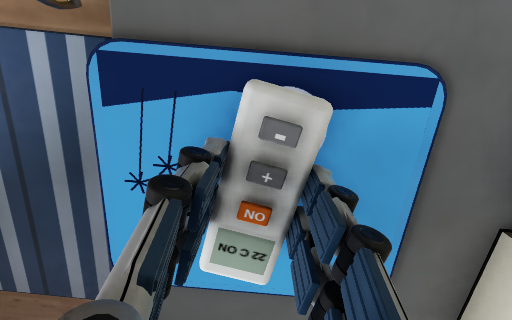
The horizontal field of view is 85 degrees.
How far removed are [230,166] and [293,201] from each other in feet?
0.13

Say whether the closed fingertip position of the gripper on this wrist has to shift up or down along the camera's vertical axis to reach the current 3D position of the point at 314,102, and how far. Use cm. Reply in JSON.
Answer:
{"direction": "up", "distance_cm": 5.2}

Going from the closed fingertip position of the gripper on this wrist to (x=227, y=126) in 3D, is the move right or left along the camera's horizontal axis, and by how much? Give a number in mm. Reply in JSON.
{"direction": "left", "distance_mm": 21}

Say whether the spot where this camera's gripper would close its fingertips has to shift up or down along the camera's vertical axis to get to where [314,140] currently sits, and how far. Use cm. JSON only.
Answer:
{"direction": "up", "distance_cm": 3.4}

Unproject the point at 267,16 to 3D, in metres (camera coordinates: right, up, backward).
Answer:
(0.007, 0.089, -0.171)

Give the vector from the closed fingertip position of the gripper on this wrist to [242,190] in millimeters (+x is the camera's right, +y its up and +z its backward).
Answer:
(-8, 7, -3)

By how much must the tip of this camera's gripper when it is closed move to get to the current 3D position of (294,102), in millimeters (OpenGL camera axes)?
(17, 51, 14)

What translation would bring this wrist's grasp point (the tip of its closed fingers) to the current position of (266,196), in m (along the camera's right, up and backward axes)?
(0.005, 0.004, -0.004)

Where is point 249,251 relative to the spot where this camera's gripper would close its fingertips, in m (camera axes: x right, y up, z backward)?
(-0.005, -0.030, -0.016)

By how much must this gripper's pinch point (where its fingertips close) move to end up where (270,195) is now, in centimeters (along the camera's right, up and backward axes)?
(0.7, 0.5, -0.4)

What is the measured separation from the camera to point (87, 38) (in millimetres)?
902

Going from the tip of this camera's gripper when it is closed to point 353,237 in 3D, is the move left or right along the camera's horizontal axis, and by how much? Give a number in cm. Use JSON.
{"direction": "right", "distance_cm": 3.3}

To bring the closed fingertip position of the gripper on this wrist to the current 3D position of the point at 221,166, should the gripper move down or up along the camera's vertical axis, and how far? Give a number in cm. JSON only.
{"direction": "up", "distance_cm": 2.1}

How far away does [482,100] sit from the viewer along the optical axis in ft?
0.61

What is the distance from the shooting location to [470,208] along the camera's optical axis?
21.3cm

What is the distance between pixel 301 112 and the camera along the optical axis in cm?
13.4

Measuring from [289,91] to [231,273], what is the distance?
0.11 m

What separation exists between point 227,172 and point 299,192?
40mm

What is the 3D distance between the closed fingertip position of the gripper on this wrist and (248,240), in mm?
27

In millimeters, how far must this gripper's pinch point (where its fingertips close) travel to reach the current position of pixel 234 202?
14
